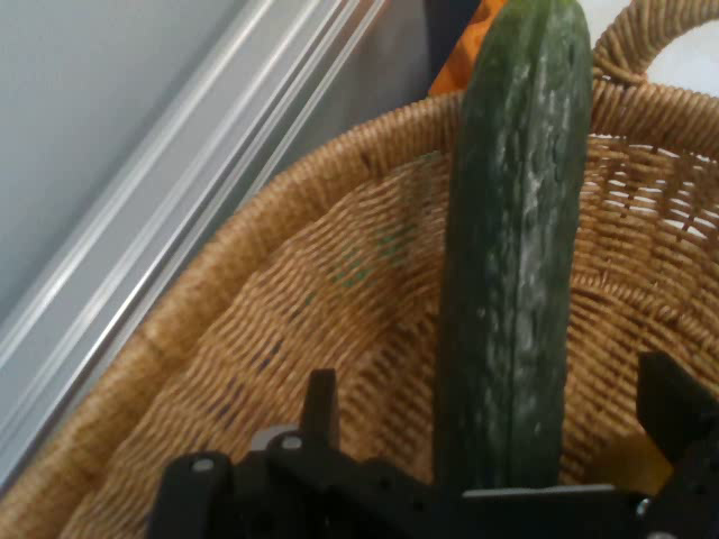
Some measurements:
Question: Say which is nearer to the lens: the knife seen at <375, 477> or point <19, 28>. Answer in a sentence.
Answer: This photo doesn't show any knife.

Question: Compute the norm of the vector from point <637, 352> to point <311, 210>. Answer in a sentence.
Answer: The distance is about 0.134m.

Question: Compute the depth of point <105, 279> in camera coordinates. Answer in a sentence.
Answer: It's roughly 0.367m from the lens.

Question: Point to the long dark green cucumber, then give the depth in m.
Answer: <512, 257>, 0.187m

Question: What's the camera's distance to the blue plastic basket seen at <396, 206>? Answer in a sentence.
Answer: I don't see any blue plastic basket in this image.

